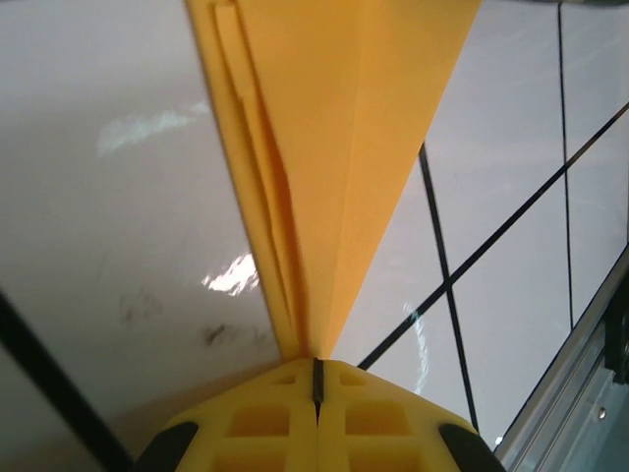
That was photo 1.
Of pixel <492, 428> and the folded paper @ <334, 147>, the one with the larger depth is pixel <492, 428>.
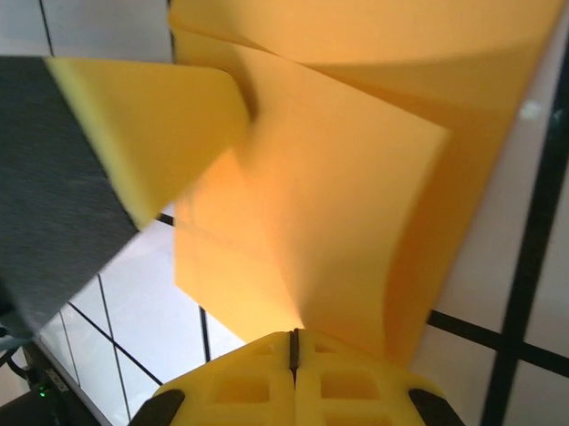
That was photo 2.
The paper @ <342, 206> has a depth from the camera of 3 inches.
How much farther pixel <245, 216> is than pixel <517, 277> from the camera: 2 inches.
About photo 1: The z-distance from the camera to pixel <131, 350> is 3 inches.
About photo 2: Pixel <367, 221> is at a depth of 3 inches.
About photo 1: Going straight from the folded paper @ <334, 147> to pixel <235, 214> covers 1 inch.
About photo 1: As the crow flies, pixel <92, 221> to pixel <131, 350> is 1 inch.
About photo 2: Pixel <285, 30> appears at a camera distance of 3 inches.
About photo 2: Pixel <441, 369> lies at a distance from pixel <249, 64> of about 3 inches.
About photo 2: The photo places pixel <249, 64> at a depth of 4 inches.
